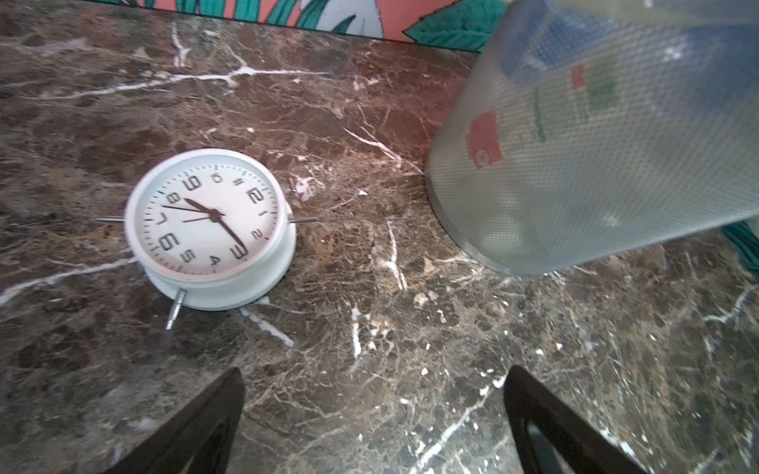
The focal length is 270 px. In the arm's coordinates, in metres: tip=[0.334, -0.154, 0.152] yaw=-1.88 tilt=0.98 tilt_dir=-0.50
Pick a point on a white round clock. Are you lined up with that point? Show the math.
White round clock: at (210, 222)
Where the gripper would land if lowered straight down: (321, 381)
Offset right in the image ≈ -0.093 m
Offset up in the image ≈ 0.097 m
Image right, in the arm's axes = (cos(yaw), sin(yaw)) = (cos(-1.88), sin(-1.88)) = (-0.304, -0.953)
Image up, in the arm's axes = (-sin(yaw), cos(yaw)) = (0.953, -0.304)
Move = offset right × image right + offset up × image up = -0.093 × (-0.304, -0.953) + 0.097 × (0.953, -0.304) = (0.121, 0.059) m
New position = tip + move = (0.334, -0.154) + (0.121, 0.059) = (0.455, -0.095) m
Distance to move = √(0.121² + 0.059²) = 0.135 m
Lined up (within 0.02 m)? 0.135 ≥ 0.02, so no
